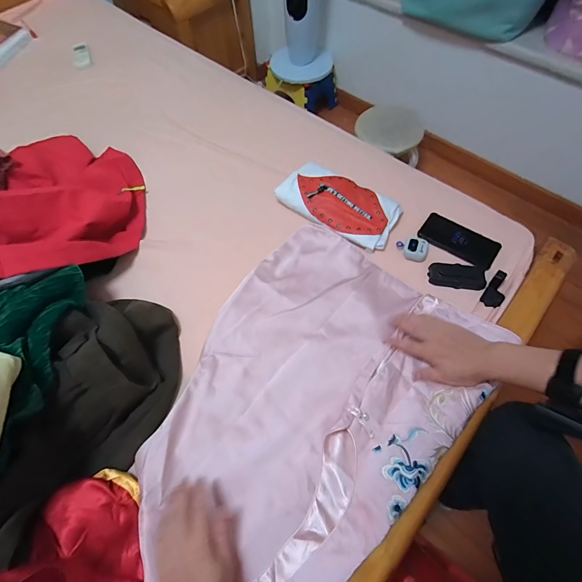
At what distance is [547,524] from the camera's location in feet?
1.378

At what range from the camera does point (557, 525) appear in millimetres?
417

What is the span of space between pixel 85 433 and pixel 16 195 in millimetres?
483

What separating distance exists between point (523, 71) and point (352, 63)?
76.3cm

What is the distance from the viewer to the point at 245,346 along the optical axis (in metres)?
0.609

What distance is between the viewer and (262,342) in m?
0.610

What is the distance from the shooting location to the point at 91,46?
115.3 centimetres

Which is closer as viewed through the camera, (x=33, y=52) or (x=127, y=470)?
(x=127, y=470)

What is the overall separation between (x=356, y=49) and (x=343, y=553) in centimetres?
187.1

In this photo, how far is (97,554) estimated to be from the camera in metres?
0.441

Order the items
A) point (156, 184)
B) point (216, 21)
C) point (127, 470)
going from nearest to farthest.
point (127, 470) < point (156, 184) < point (216, 21)

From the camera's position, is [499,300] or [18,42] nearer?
[499,300]

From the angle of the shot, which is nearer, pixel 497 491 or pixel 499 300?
pixel 497 491

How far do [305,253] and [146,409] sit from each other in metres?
0.441

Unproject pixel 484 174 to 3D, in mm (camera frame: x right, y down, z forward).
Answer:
(860, -519, 1410)

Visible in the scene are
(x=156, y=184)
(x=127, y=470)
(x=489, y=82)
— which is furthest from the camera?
(x=489, y=82)

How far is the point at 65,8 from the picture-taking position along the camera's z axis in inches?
48.51

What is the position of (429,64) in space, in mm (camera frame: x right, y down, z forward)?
(610, -997, 1395)

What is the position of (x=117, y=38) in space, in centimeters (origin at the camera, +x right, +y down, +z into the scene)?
(-62.8, -91.4, 115.0)

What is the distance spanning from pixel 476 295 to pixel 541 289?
137mm

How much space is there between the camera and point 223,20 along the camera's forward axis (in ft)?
4.761

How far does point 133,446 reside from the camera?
0.538m

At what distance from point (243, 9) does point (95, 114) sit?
1.077m
